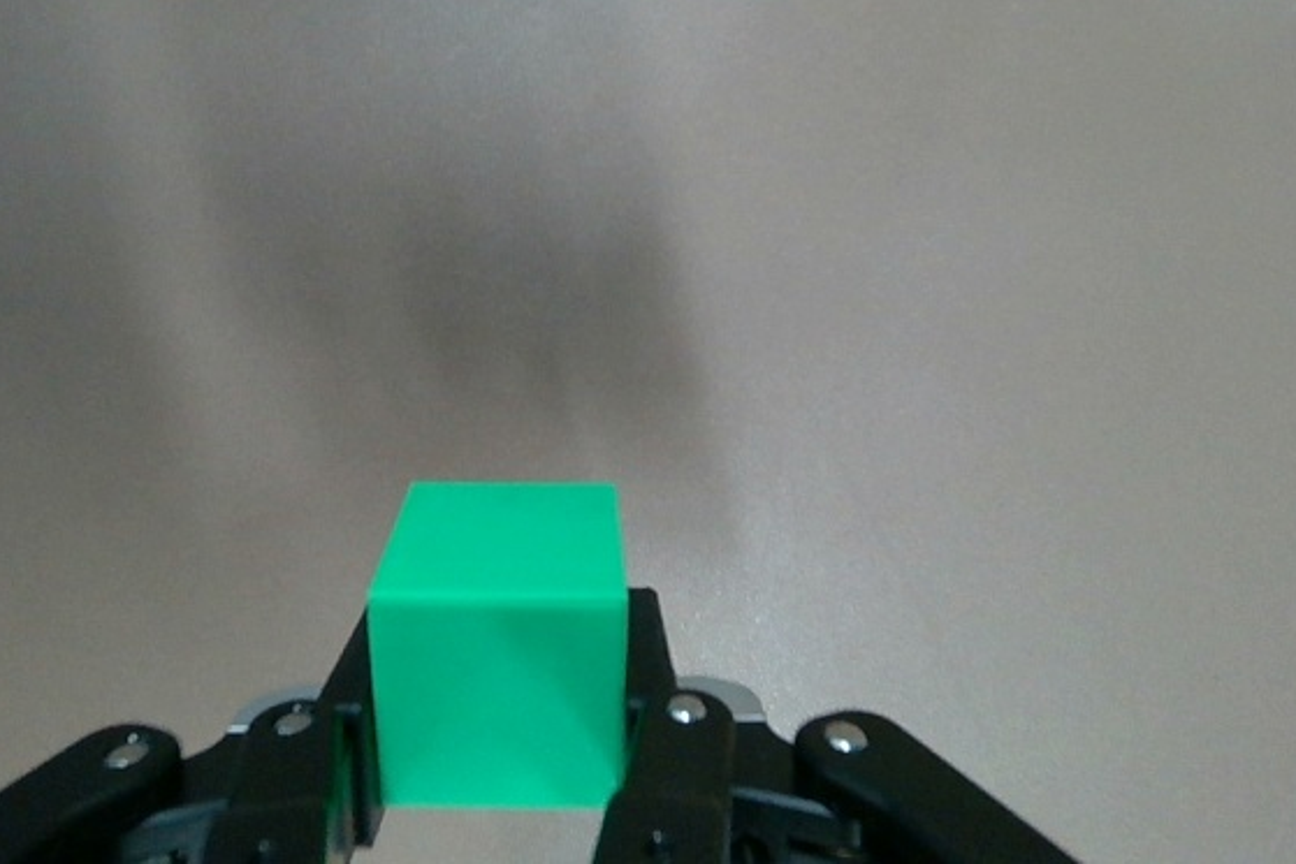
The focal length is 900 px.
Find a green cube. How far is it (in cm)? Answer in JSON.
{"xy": [501, 580], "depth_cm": 11.9}
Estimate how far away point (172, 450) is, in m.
0.260
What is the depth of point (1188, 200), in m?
0.256
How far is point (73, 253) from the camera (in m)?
0.266
